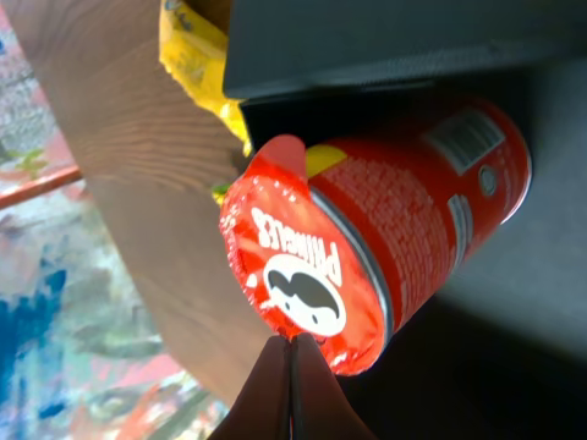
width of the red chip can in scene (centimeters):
5.6
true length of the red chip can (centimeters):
10.9
